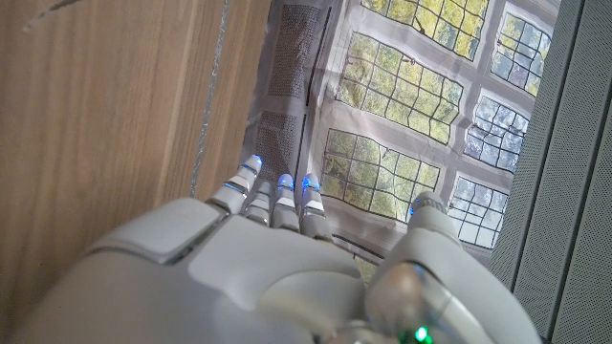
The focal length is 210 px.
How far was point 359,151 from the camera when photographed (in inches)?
20.35

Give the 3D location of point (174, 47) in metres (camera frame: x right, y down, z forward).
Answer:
(-0.127, -0.115, 0.200)

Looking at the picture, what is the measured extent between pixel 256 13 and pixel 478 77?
0.606 metres

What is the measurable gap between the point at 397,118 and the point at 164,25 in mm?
508

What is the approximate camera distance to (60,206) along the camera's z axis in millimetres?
125

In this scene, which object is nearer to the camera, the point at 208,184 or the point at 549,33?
the point at 208,184

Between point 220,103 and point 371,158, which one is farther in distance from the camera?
point 371,158

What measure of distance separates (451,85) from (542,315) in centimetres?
123.9

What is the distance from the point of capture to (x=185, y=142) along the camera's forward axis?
0.839 feet

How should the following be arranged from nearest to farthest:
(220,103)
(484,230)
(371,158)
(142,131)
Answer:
(142,131)
(220,103)
(371,158)
(484,230)

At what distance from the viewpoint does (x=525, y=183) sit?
1.196m

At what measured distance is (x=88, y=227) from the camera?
5.81 inches

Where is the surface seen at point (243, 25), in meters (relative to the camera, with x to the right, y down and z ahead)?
(-0.118, -0.253, 0.377)

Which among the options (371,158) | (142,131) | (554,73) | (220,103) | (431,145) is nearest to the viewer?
(142,131)

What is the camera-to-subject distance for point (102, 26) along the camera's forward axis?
0.128 metres

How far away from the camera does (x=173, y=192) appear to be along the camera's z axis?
0.254 m

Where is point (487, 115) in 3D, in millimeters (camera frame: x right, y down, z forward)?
(514, -173, 615)

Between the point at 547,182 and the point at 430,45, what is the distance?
1.179 meters

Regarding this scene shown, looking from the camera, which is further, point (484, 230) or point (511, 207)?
point (511, 207)

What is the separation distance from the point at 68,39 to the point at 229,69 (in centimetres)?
26.5

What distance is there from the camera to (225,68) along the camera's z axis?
335 millimetres

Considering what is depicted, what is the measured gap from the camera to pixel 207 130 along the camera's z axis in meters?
0.315

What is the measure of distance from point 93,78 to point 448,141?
69.9 centimetres
